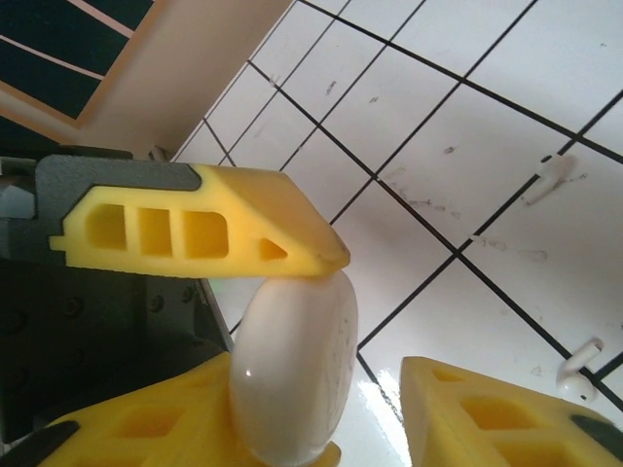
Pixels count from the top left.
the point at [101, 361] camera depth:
0.122 m
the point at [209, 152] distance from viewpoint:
0.502 m
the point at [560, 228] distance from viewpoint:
0.224 m
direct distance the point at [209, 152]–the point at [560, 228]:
0.408 m
